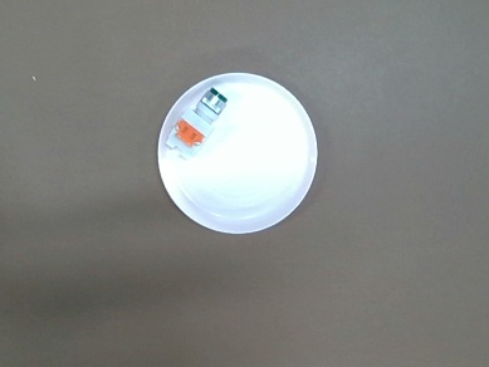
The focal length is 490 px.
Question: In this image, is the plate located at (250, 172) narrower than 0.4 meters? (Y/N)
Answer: Y

